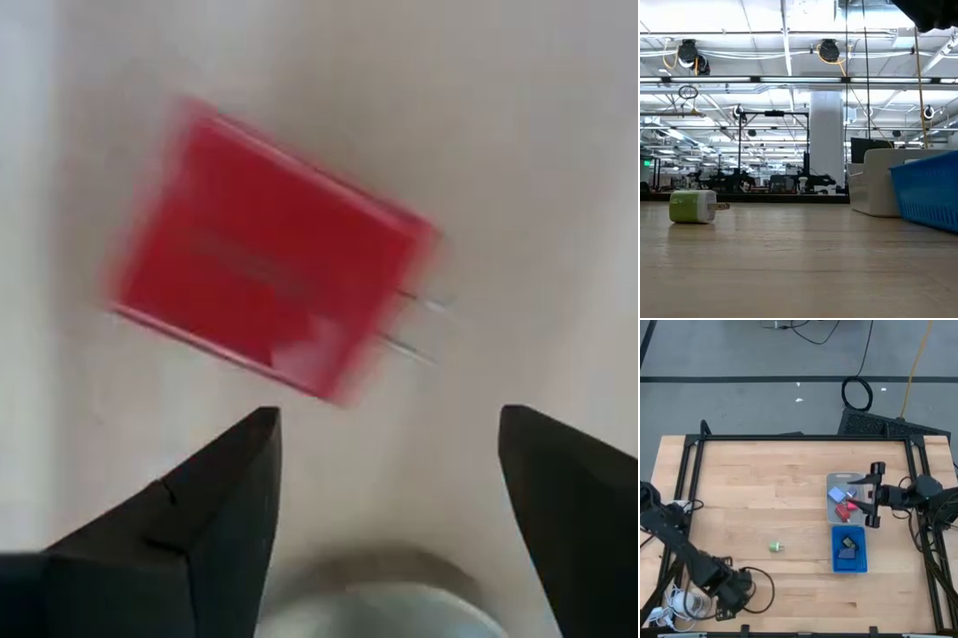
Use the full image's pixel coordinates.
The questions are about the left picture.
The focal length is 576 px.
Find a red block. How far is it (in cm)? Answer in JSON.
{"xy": [270, 249], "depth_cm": 11.8}
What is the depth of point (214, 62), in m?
0.126
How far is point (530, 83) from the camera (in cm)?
14.2
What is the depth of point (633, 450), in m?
0.196
